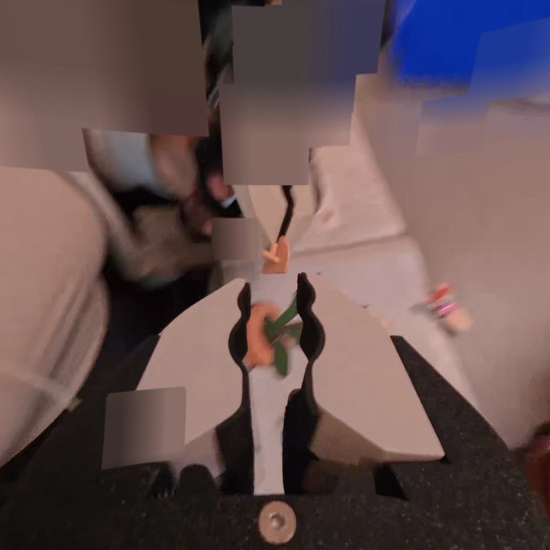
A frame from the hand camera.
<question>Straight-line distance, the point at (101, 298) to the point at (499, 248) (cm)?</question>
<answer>37.4</answer>
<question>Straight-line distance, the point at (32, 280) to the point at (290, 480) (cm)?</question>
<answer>21.9</answer>
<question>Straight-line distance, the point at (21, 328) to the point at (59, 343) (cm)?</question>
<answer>3.1</answer>
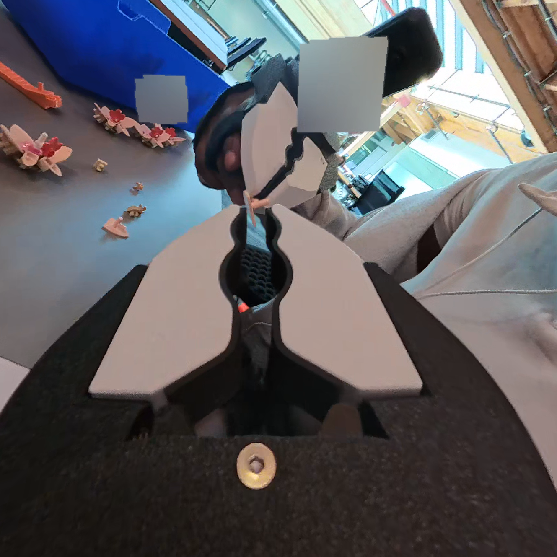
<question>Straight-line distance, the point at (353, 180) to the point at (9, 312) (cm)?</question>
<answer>379.2</answer>
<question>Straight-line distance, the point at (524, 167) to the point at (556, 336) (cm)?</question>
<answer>18.6</answer>
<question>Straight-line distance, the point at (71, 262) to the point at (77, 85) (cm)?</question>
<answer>28.2</answer>
